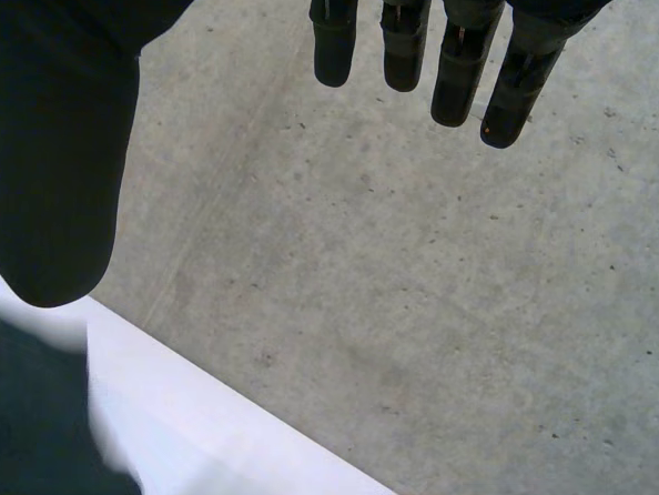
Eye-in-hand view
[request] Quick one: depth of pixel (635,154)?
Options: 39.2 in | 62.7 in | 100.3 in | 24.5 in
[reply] 24.5 in
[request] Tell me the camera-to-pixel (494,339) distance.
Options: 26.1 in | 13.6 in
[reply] 26.1 in
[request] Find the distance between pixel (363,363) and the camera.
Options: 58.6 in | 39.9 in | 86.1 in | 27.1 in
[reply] 27.1 in
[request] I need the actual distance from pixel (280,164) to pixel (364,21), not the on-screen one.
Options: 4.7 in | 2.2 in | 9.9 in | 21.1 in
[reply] 9.9 in
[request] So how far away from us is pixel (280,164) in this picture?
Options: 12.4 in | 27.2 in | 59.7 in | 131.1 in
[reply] 27.2 in
